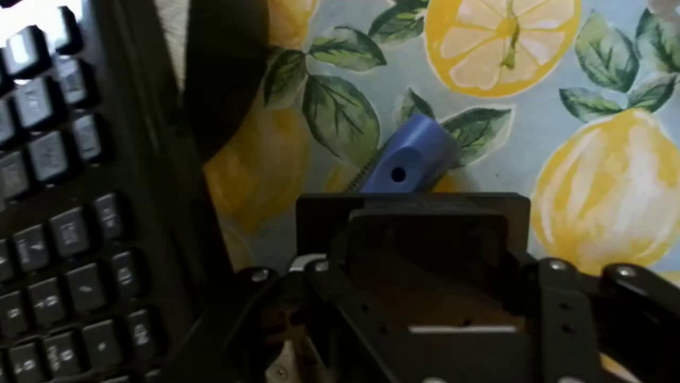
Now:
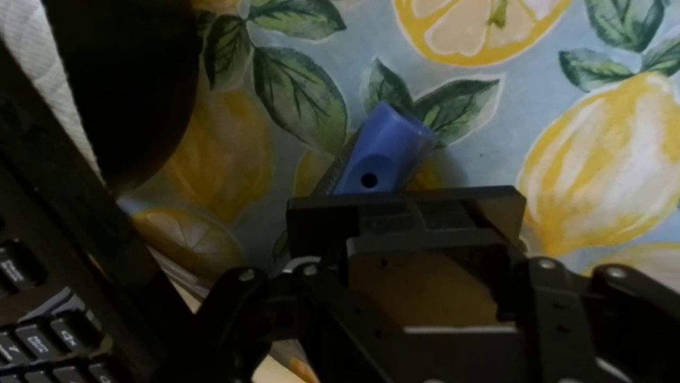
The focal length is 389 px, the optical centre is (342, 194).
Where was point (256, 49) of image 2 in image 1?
[310, 76]
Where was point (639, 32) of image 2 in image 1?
[622, 77]
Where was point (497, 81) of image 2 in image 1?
[509, 110]
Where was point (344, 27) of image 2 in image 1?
[385, 63]
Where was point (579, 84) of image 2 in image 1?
[578, 115]
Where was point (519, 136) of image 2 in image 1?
[531, 158]
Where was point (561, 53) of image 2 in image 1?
[561, 90]
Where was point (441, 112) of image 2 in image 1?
[461, 134]
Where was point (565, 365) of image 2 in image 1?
on the gripper
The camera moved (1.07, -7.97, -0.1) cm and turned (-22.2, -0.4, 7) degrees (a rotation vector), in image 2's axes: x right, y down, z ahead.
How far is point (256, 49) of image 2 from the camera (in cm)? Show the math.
Match in image 1: (310, 76)
Lens distortion: small
With the camera's turn undone = (310, 76) rotated by (22.2, 0.4, -7) degrees = (278, -115)
Shift in y = -115 − 49 = -164 px
Pixels from centre = -115 − 194 = -309 px
Depth = (focal length × move down − pixels from centre × move ahead) / shift = (389 × (-7.97) − (-309) × (-0.1)) / (-164) = (-3100.33 − 30.9) / (-164) = -3131.23 / (-164) = 19.1 cm
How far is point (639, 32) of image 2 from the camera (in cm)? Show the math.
Match in image 1: (622, 77)
Lens distortion: small
With the camera's turn undone = (622, 77) rotated by (22.2, 0.4, -7) degrees = (667, -169)
Shift in y = -169 − 32 = -201 px
Pixels from centre = -169 − 194 = -363 px
Depth = (focal length × move down − pixels from centre × move ahead) / shift = (389 × (-7.97) − (-363) × (-0.1)) / (-201) = (-3100.33 − 36.3) / (-201) = -3136.63 / (-201) = 15.6 cm
